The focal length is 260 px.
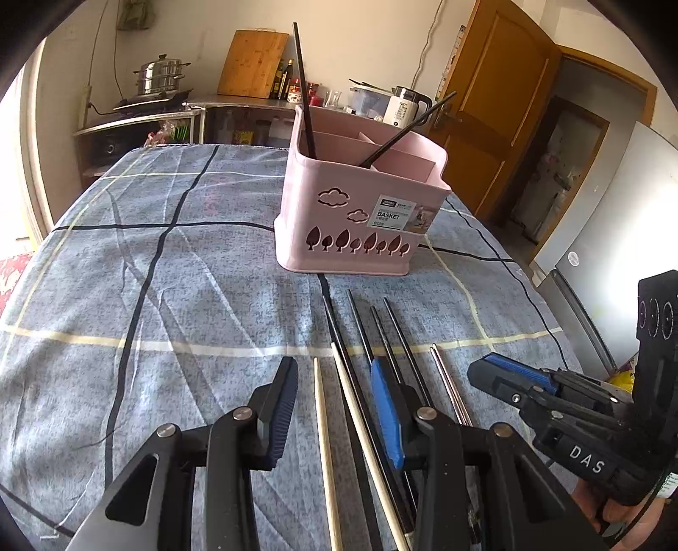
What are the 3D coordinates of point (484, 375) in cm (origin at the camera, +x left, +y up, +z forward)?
(-9.1, -4.8, 13.6)

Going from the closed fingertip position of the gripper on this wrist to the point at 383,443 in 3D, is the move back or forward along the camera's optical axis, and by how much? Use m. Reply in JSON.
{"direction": "forward", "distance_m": 0.022}

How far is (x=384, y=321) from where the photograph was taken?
9.03 inches

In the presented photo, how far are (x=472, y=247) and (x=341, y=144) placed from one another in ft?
0.954

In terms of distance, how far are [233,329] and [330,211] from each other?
0.400 feet

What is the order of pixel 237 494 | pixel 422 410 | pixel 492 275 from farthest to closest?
pixel 492 275 → pixel 422 410 → pixel 237 494

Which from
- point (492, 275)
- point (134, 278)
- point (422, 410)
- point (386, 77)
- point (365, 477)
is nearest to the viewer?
point (422, 410)

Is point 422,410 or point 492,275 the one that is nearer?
point 422,410

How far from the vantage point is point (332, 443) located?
0.482ft

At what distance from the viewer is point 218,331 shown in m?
0.179

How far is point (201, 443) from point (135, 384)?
113 millimetres

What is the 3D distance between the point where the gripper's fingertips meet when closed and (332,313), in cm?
9.0

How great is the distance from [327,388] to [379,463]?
0.064 m

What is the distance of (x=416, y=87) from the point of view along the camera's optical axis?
3.957ft

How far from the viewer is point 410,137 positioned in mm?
250

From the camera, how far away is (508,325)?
273mm

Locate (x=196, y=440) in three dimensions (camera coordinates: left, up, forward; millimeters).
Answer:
(45, -46, 66)

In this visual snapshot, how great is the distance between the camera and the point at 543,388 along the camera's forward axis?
10.5cm

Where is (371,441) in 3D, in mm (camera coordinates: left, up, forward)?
(-23, -95, 152)

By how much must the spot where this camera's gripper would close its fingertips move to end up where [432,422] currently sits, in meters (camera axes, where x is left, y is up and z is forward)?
(-0.032, -0.006, -0.057)

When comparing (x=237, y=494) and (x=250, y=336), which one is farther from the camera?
(x=250, y=336)

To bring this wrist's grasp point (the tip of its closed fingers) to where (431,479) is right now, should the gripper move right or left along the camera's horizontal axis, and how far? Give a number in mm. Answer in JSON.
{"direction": "right", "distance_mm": 25}

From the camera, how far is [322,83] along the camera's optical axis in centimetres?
114.3

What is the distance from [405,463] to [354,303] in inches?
6.72

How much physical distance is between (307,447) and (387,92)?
1.497m

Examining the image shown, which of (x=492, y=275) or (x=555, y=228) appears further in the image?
(x=555, y=228)

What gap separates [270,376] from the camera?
166mm
